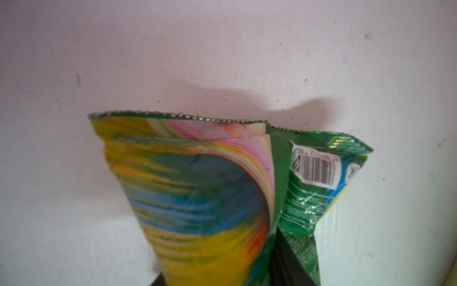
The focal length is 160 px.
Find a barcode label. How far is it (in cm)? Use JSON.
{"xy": [316, 167], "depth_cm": 8.0}
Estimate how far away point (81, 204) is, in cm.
9.6
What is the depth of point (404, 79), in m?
0.108
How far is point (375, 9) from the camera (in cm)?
9.6
